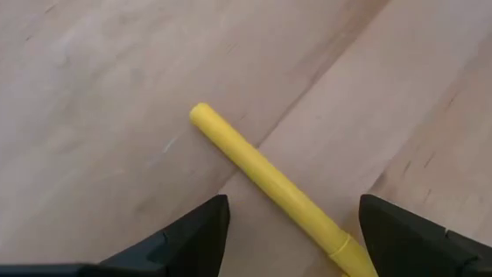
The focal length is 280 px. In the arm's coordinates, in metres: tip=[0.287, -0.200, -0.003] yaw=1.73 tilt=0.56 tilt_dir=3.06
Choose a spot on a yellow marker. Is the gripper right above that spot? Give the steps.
Yellow marker: pixel (272, 188)
Where the gripper would land: (296, 210)
Offset right in the image ~ -0.010 m
Offset up in the image ~ 0.008 m
Image right, in the arm's axes = (cos(yaw), sin(yaw)) = (cos(1.73), sin(1.73)) = (-0.159, 0.987)
Image up, in the arm's axes = (-sin(yaw), cos(yaw)) = (-0.987, -0.159)
Move = offset right * image right + offset up * image up = -0.010 * (-0.159, 0.987) + 0.008 * (-0.987, -0.159) = (-0.006, -0.011) m
Target = tip + move = (0.287, -0.200) + (-0.006, -0.011) = (0.281, -0.211) m
Distance to move = sqrt((-0.006)**2 + (-0.011)**2) = 0.013 m
Lined up (within 0.02 m)? 0.013 < 0.02, so yes
